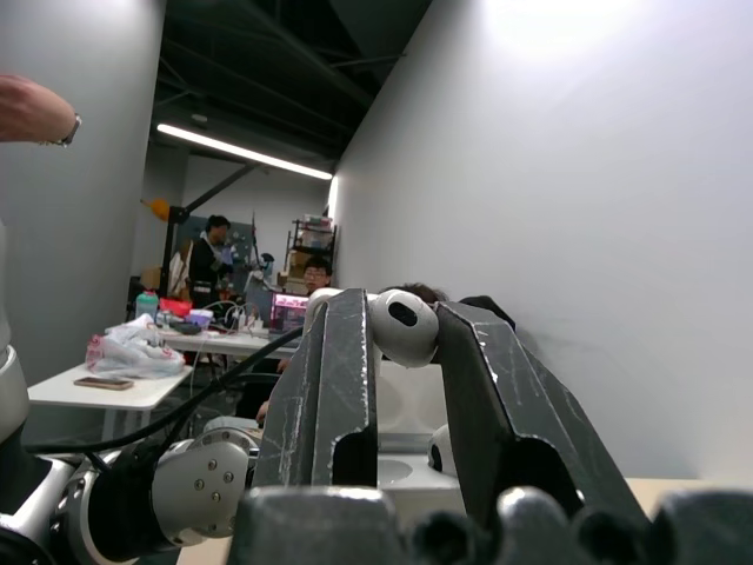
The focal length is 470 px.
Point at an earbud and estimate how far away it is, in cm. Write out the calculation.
Pixel: (405, 328)
Opposite edges: (403, 291), (403, 365)
Size in the image = 365 - 291 = 74 px
Real size: about 1.6 cm
Distance = focal length * real size / size in the image = 470 * 1.6 / 74 = 10.2 cm
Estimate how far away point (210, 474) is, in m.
0.242
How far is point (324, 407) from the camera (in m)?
0.061
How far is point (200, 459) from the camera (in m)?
0.246
